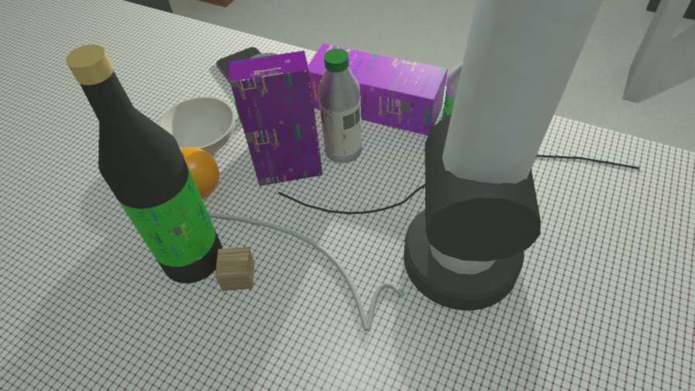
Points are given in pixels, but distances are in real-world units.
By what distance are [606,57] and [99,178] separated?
6.568ft

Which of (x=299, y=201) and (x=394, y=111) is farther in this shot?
(x=394, y=111)

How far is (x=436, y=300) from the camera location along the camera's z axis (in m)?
0.577

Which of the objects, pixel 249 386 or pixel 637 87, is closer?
pixel 249 386

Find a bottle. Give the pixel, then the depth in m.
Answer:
(147, 174), 0.471 m

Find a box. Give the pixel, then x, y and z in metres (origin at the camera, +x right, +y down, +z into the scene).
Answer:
(390, 89), at (0.060, -0.148, 0.713)

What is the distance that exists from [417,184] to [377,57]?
0.206 meters

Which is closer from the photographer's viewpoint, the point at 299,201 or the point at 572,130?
the point at 299,201

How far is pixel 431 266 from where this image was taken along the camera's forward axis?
576 mm

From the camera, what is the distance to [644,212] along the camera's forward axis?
0.650 meters

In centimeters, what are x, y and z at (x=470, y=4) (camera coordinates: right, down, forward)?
(56.4, -87.7, 234.7)

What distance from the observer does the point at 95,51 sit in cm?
40.8

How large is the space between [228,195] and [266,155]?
86 mm

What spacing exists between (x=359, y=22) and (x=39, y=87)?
1650mm

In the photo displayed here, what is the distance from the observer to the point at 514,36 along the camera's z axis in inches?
13.18

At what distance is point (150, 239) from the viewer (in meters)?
0.544

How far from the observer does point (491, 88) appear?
37.3cm

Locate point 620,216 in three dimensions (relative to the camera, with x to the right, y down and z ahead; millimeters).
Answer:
(347, 26, 648)

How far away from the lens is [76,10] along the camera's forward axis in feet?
3.322
